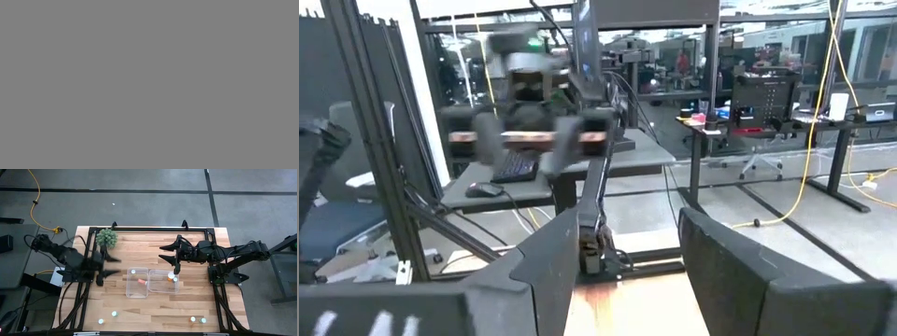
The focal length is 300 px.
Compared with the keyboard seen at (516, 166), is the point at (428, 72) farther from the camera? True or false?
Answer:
true
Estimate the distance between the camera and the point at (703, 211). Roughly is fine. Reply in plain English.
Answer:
Its depth is about 2.6 metres.
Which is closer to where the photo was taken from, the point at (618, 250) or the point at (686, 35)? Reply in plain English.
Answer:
The point at (618, 250), by the look of it.
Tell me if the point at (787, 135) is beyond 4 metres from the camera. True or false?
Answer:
false
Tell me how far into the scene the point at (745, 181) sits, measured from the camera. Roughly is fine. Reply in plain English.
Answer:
3.2 metres from the camera.
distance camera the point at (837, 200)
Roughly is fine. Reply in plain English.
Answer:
Roughly 2.7 metres from the viewpoint.
